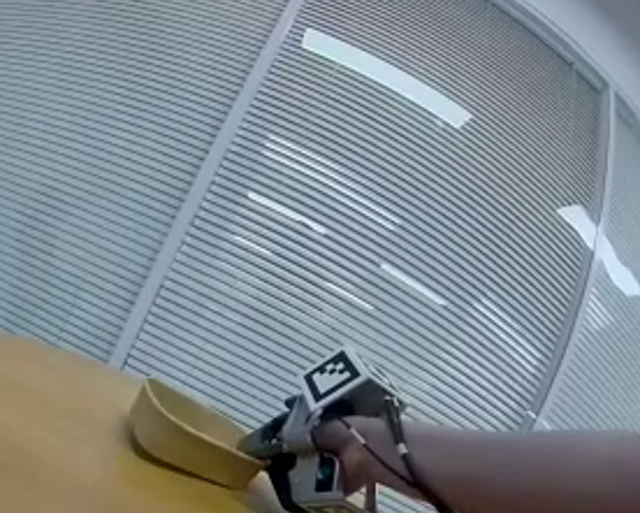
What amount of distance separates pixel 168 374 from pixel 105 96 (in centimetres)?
76.6

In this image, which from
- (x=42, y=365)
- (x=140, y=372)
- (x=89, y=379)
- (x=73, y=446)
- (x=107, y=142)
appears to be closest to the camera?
(x=73, y=446)

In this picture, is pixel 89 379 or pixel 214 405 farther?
pixel 214 405

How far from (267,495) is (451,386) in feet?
2.316

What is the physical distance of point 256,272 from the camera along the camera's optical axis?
0.852 metres

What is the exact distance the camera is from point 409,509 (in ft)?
2.836

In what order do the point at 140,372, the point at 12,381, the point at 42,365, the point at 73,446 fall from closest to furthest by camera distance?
the point at 73,446 < the point at 12,381 < the point at 42,365 < the point at 140,372

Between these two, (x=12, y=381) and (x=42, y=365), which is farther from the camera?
(x=42, y=365)

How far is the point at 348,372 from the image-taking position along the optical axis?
1.169ft

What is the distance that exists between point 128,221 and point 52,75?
1.732 ft

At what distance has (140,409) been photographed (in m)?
0.310

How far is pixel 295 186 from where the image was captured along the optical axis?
92.3cm

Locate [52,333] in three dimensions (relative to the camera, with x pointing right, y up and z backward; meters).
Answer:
(-0.634, -0.154, -0.670)

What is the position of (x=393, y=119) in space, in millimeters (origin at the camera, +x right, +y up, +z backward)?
(208, 368, -1047)

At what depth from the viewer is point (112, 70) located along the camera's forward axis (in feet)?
2.831

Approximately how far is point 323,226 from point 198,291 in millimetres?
343

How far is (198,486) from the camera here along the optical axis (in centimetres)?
29.0

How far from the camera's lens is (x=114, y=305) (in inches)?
28.88

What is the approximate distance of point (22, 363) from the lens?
1.076 feet

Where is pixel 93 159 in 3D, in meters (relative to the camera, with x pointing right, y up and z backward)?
(-0.535, 0.286, -0.794)

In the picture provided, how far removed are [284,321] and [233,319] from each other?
0.122m

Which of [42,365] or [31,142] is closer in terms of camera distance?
[42,365]

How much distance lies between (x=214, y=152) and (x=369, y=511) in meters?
0.823
